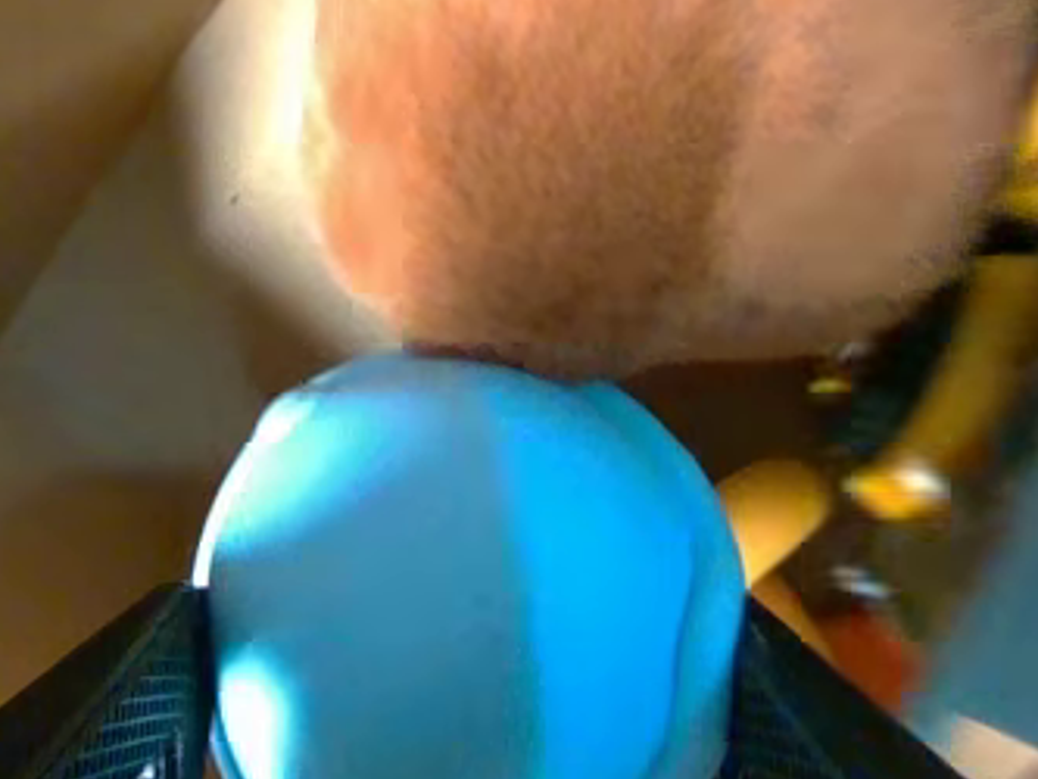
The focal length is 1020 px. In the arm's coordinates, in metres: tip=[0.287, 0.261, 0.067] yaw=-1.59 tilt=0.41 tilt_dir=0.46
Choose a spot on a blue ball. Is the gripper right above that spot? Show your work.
Blue ball: at (475, 609)
Going straight down, the gripper lands at: (440, 672)
Gap right in the image ≈ 0.005 m
Gap up in the image ≈ 0.009 m
Image right, in the arm's axes = (cos(yaw), sin(yaw)) = (cos(-1.59), sin(-1.59)) = (-0.019, -1.000)
Image up, in the arm's axes = (-sin(yaw), cos(yaw)) = (1.000, -0.019)
Move = gap right * image right + gap up * image up = 0.005 * (-0.019, -1.000) + 0.009 * (1.000, -0.019) = (0.009, -0.005) m
Target = tip + move = (0.287, 0.261) + (0.009, -0.005) = (0.296, 0.256) m
Distance to move = sqrt(0.009^2 + (-0.005)^2) = 0.010 m
Lined up (within 0.02 m)? 0.010 < 0.02, so yes
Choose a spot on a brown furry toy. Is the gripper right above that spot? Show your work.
Brown furry toy: at (668, 57)
Going straight down, the gripper lands at: (440, 672)
Gap right in the image ≈ 0.020 m
Gap up in the image ≈ 0.056 m
Image right, in the arm's axes = (cos(yaw), sin(yaw)) = (cos(-1.59), sin(-1.59)) = (-0.019, -1.000)
Image up, in the arm's axes = (-sin(yaw), cos(yaw)) = (1.000, -0.019)
Move = gap right * image right + gap up * image up = 0.020 * (-0.019, -1.000) + 0.056 * (1.000, -0.019) = (0.056, -0.021) m
Target = tip + move = (0.287, 0.261) + (0.056, -0.021) = (0.343, 0.240) m
Distance to move = sqrt(0.056^2 + (-0.021)^2) = 0.060 m
Lined up (within 0.02 m)? 0.060 >= 0.02, so no
